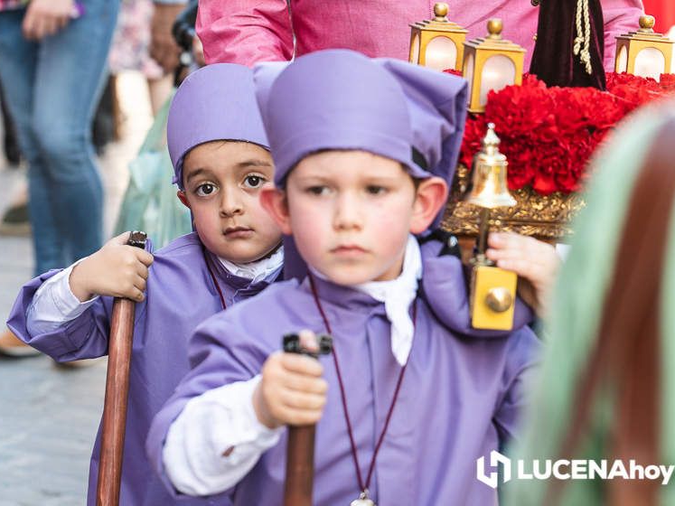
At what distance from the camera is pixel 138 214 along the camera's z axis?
954 cm

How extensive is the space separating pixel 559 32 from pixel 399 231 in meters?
1.39

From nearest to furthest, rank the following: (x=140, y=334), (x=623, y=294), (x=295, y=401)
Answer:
(x=623, y=294)
(x=295, y=401)
(x=140, y=334)

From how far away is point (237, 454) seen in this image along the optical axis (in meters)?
3.98

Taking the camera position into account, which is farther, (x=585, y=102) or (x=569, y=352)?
(x=585, y=102)

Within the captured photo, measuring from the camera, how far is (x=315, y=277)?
4.44m

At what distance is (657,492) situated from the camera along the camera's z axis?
2.89 metres

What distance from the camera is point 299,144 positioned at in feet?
13.7

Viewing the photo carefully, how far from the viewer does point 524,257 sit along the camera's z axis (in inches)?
170

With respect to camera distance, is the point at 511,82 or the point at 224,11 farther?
the point at 224,11

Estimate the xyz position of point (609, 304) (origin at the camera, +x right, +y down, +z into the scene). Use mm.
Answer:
(293, 56, 2822)

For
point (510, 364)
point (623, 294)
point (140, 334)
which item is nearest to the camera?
point (623, 294)

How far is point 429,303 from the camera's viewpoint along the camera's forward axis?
446 centimetres

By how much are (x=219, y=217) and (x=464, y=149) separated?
2.57 feet

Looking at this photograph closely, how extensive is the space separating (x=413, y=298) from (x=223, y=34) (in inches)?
76.7

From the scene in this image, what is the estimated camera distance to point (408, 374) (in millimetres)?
4438

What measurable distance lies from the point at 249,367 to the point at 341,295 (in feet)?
0.71

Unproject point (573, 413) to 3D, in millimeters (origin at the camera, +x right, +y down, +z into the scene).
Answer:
(263, 179, 2913)

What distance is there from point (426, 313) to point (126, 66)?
43.8 ft

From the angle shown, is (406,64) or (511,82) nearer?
(406,64)

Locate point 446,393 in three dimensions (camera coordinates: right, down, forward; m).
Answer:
(0.19, 0.24, 4.49)

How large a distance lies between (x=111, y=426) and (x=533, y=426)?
7.34 ft

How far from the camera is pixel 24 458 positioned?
8.93 m
